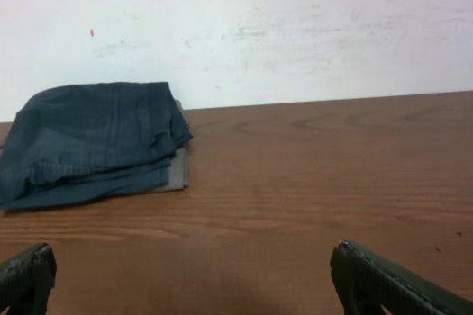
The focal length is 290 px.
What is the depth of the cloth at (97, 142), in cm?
39.7
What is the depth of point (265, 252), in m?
0.30
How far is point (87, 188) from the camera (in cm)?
37.8
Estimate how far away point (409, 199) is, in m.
0.34
